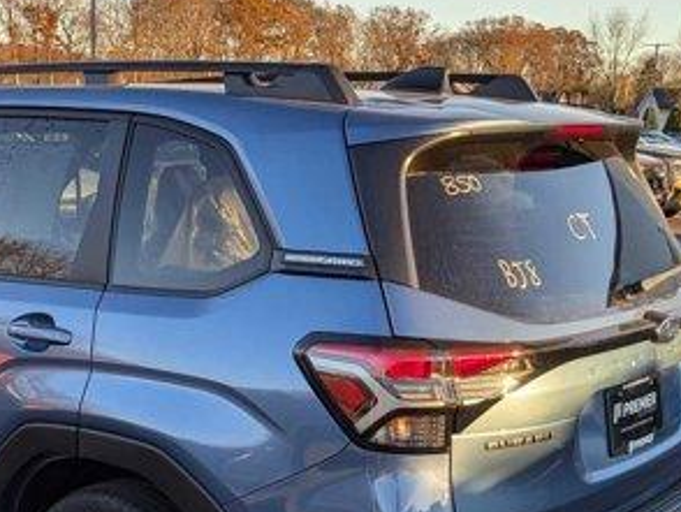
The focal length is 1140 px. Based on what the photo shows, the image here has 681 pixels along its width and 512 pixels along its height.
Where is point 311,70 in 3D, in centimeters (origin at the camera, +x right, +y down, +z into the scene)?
(-8, -46, 294)

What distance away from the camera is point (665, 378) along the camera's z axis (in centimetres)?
313

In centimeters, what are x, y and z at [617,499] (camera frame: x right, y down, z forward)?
(70, 62, 293)

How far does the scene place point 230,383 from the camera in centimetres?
258

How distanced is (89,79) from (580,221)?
1.47m

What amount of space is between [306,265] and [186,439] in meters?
0.50

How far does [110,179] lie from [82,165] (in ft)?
0.48

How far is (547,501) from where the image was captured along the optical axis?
8.75 feet

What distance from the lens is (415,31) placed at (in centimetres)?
6663

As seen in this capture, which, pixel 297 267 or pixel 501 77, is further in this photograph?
pixel 501 77

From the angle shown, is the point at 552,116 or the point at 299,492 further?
the point at 552,116

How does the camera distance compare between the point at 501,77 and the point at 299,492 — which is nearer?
the point at 299,492

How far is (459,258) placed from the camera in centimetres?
264

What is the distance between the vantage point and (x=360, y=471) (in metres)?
2.43

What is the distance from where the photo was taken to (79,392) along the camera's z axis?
282cm

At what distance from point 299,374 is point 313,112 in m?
0.65

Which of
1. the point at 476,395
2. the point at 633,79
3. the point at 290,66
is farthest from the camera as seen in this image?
the point at 633,79

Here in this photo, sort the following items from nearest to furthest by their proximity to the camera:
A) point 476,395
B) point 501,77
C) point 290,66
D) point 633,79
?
1. point 476,395
2. point 290,66
3. point 501,77
4. point 633,79

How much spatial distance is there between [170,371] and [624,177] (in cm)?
145

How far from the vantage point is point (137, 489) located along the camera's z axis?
2.81 metres

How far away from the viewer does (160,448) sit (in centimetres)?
266

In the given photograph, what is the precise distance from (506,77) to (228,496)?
1.76 metres

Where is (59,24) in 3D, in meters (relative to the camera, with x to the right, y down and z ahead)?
(-13.62, -11.21, 55.15)
